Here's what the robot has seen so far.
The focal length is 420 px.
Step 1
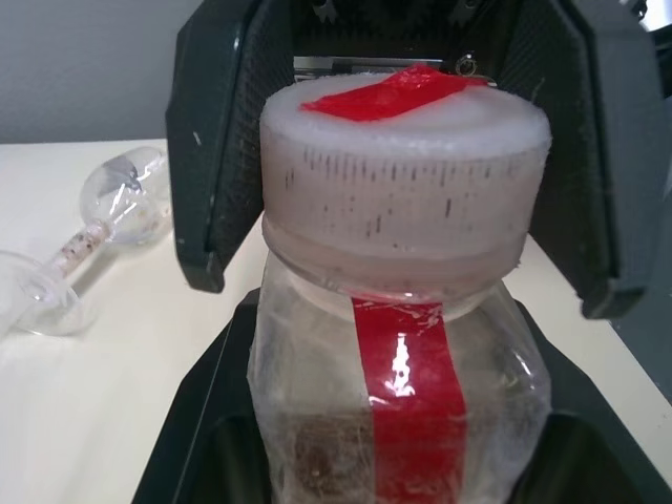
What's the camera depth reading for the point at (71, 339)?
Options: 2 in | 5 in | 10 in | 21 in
10 in
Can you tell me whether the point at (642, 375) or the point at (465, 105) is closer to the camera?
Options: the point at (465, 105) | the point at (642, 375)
the point at (465, 105)
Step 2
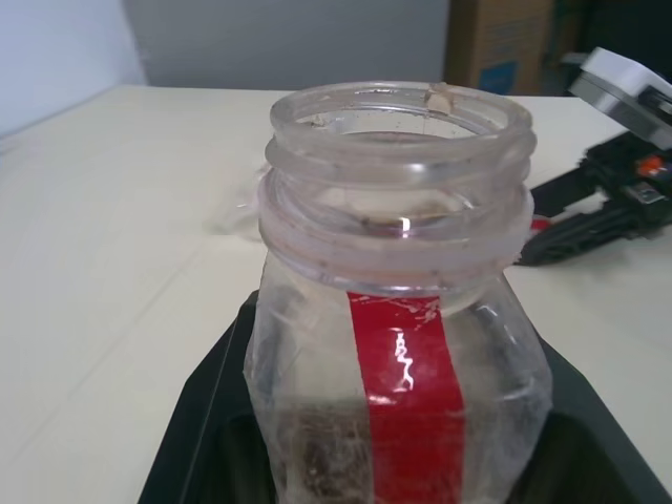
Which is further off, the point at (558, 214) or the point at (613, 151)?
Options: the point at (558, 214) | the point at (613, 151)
the point at (558, 214)
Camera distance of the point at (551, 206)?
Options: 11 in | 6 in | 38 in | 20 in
11 in
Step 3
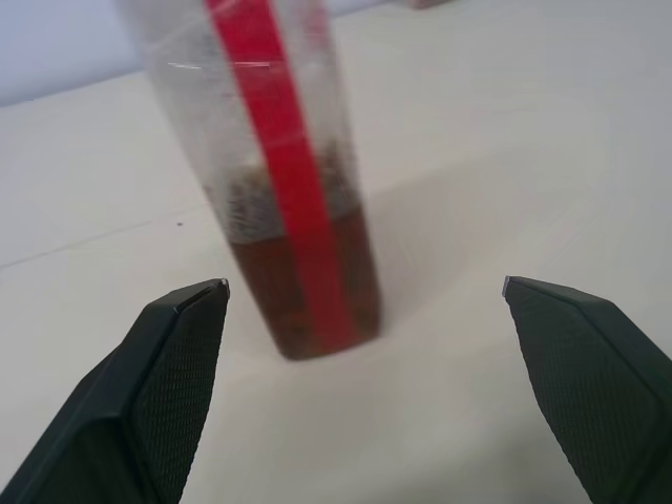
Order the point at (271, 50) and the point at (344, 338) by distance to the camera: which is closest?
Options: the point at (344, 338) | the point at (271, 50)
the point at (271, 50)
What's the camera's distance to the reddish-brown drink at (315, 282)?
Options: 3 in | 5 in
5 in
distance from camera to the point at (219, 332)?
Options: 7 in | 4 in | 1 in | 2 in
4 in
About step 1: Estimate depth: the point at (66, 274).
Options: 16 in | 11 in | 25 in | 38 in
11 in
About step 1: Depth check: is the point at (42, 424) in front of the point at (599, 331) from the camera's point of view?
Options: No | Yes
Yes
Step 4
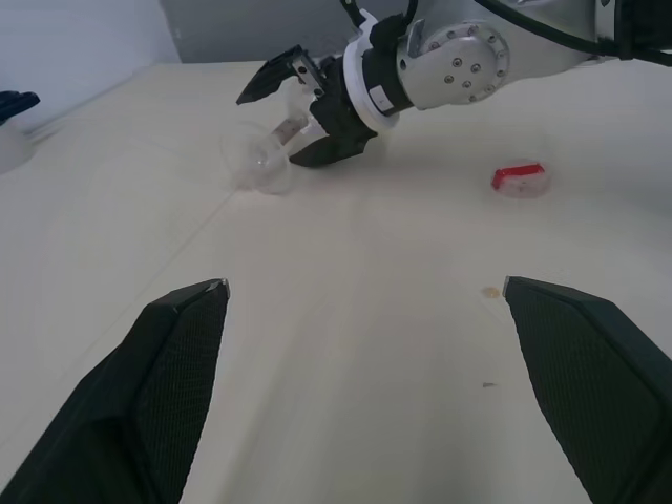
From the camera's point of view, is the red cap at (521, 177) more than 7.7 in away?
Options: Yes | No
Yes
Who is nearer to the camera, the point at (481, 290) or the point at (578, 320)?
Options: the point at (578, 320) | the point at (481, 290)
the point at (578, 320)
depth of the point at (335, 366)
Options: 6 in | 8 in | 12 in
8 in
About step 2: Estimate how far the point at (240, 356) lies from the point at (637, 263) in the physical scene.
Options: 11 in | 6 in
11 in
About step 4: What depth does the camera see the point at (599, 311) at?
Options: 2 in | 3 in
3 in
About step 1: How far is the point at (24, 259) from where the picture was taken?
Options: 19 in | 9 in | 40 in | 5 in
9 in
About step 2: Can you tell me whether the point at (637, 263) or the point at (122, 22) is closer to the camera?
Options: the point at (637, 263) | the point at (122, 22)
the point at (637, 263)
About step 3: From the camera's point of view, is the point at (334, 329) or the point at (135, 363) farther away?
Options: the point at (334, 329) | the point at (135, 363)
the point at (334, 329)
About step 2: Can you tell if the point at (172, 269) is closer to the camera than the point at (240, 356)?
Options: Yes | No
No
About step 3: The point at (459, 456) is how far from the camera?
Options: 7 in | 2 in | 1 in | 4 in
4 in
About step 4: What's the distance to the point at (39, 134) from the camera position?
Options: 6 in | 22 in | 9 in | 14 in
22 in
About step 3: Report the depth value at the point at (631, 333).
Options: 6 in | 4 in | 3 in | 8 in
3 in
